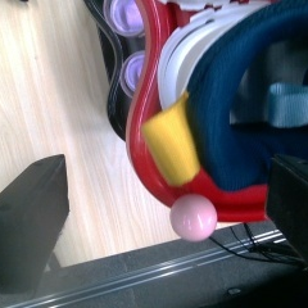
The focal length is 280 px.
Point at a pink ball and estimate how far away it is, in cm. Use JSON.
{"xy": [194, 218], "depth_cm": 17.7}
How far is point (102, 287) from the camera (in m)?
1.36
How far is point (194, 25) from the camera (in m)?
0.16
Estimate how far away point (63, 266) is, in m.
0.56
